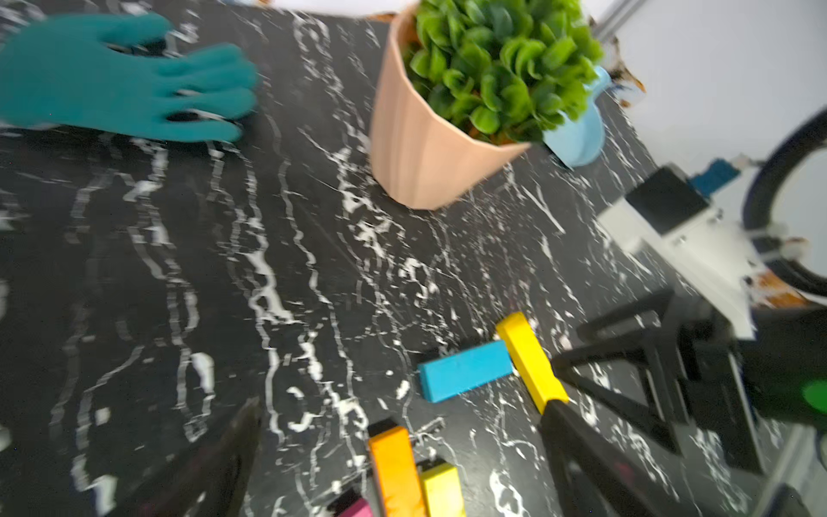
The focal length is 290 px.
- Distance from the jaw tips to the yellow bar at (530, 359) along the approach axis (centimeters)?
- 14.3 cm.
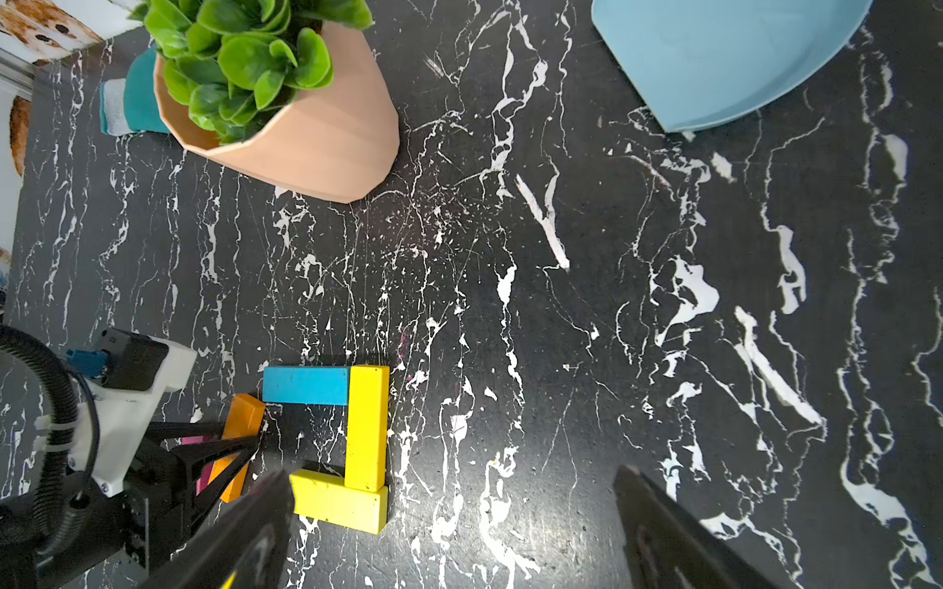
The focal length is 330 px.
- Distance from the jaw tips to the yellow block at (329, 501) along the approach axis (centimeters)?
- 10.9 cm.
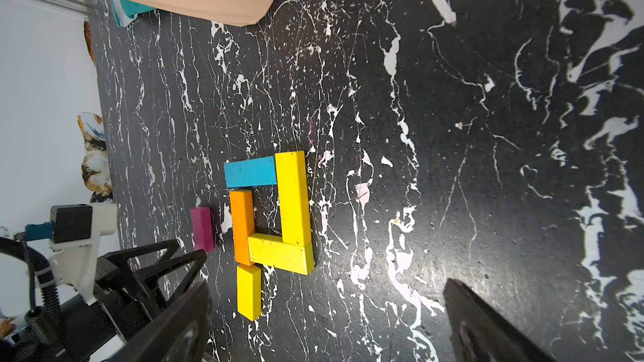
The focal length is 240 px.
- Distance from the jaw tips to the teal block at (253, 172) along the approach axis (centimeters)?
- 17.6 cm.
